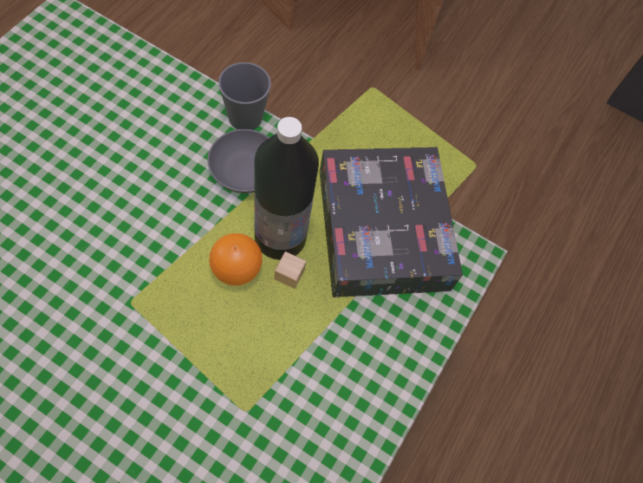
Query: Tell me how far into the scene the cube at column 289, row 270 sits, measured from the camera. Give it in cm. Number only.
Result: 102.2
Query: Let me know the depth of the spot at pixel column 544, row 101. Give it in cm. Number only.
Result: 231.8
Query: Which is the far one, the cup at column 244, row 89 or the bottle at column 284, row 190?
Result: cup
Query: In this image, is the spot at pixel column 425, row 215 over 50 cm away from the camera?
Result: yep
